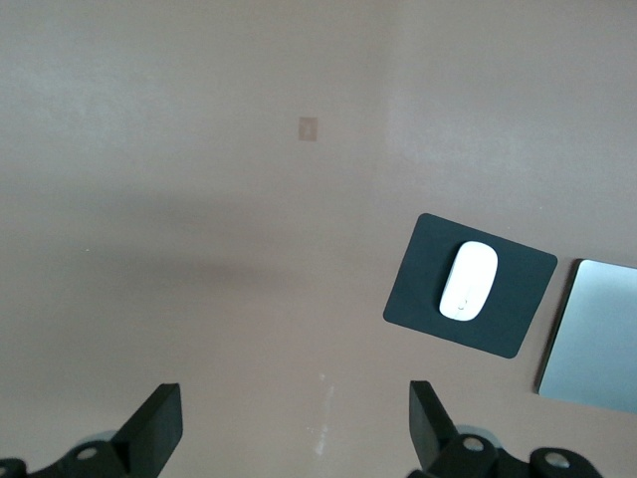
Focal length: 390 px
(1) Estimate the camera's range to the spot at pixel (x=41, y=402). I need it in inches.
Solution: Seen from the camera, the spot at pixel (x=41, y=402) lies at a depth of 22.7 inches.
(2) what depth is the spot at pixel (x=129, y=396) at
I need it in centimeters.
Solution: Seen from the camera, the spot at pixel (x=129, y=396) lies at a depth of 57.3 centimeters.
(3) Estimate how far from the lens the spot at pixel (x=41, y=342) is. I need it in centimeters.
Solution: Relative to the camera, the spot at pixel (x=41, y=342) sits at a depth of 55.8 centimeters.
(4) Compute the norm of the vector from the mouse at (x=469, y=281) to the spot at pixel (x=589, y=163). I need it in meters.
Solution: The mouse at (x=469, y=281) and the spot at pixel (x=589, y=163) sit about 0.223 meters from each other.
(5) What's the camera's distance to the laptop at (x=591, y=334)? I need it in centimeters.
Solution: Looking through the camera, the laptop at (x=591, y=334) is about 54.3 centimeters away.
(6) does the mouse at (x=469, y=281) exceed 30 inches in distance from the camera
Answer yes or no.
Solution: no
